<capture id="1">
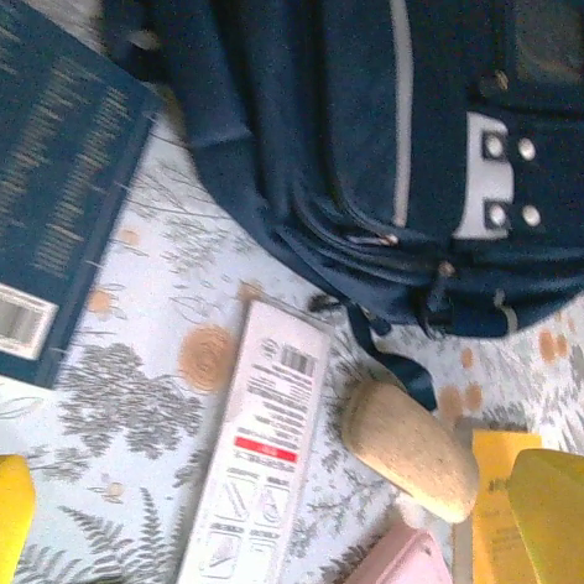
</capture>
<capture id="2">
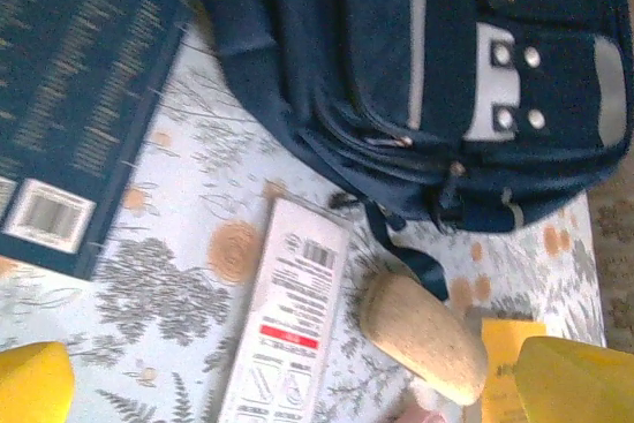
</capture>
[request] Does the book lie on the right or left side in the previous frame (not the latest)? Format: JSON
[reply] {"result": "left"}
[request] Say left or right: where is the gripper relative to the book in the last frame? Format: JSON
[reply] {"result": "right"}
